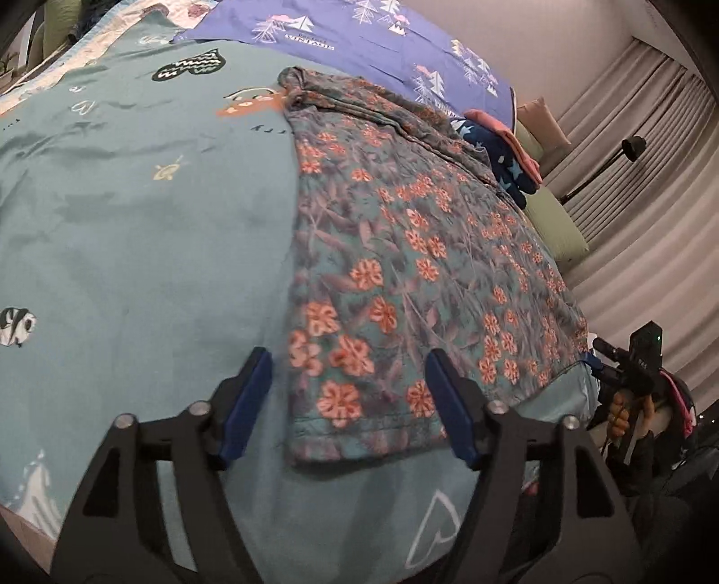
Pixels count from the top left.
* **farther one between pixel 307,353 and pixel 503,183:** pixel 503,183
* **pixel 432,67 camera distance:** 33.8 inches
* **pixel 152,188 depth estimate:** 6.7 inches
* **est. distance pixel 307,353 to pixel 238,210:** 4.1 inches
* **estimated depth of pixel 238,210:** 6.4 inches
* **point-to-point distance pixel 503,183–pixel 367,94:** 14.4 inches
* **dist pixel 152,188 to pixel 432,67:** 47.4 inches
* **depth diff pixel 367,94 - pixel 505,428:** 12.5 inches
